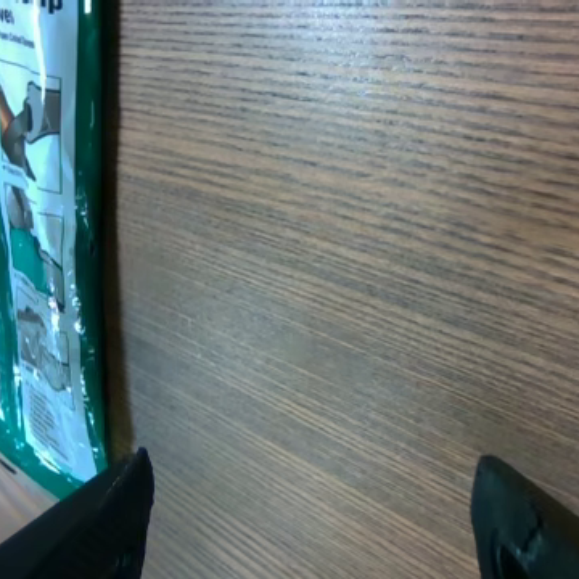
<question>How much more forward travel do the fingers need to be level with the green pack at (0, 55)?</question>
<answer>The axial distance from the jaws to the green pack at (0, 55) is 12.5 cm.</answer>
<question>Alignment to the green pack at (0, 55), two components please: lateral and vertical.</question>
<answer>The horizontal and vertical correction to target the green pack at (0, 55) is 10.9 cm to the left and 7.0 cm up.</answer>
